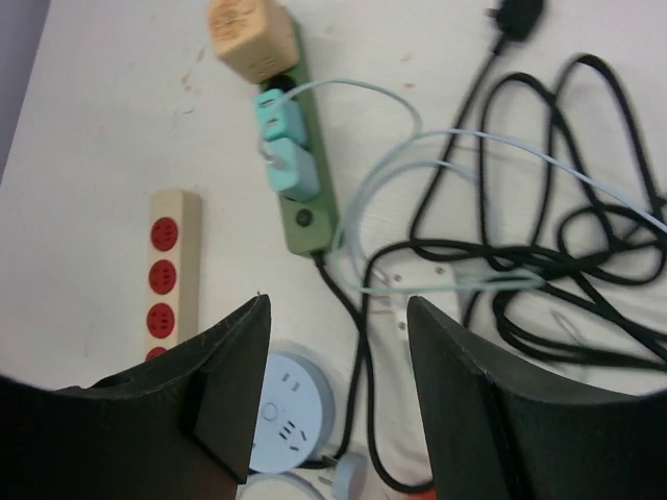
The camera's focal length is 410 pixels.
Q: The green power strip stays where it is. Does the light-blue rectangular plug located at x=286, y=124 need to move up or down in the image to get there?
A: Down
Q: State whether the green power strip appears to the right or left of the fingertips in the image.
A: Left
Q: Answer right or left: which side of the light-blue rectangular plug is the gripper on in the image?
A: Right
